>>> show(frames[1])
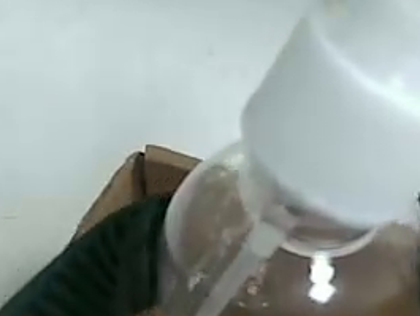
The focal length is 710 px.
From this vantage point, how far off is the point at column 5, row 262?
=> approximately 21.1 cm
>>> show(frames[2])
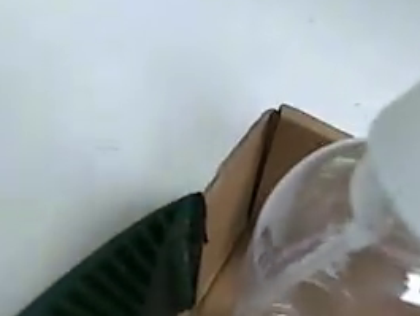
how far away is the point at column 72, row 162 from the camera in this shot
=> approximately 22.5 cm
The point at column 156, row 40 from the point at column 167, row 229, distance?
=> approximately 14.7 cm
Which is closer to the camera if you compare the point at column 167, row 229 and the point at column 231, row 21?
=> the point at column 167, row 229
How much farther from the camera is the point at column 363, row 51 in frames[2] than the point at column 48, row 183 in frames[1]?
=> 4.5 cm
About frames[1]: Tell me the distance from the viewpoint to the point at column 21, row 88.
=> approximately 25.1 cm
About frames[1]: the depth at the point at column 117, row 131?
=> approximately 24.1 cm
